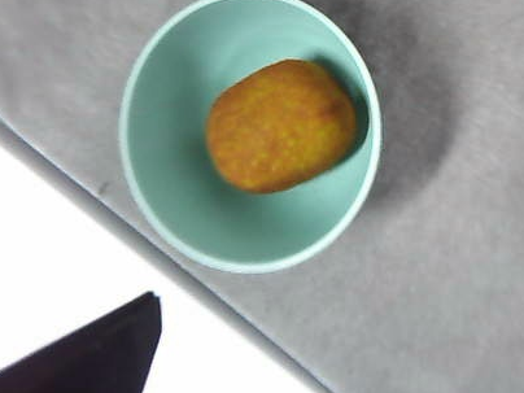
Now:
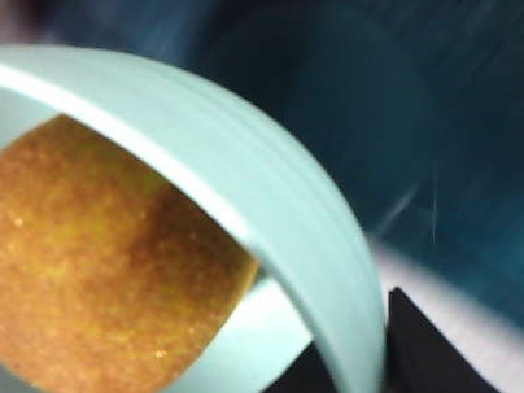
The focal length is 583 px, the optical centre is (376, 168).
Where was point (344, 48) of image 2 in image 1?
out of view
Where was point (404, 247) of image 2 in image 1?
out of view
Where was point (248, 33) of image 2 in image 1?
out of view
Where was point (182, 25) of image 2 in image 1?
out of view
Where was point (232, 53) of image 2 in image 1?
out of view
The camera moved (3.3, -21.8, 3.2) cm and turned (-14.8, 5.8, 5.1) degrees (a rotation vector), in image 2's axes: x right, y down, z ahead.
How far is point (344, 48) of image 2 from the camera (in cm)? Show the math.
Same point in image 1: out of view, so can't triangulate
Depth by eye: about 18.2 cm
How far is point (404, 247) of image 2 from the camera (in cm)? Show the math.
Same point in image 1: out of view, so can't triangulate
Depth by eye: about 19.8 cm
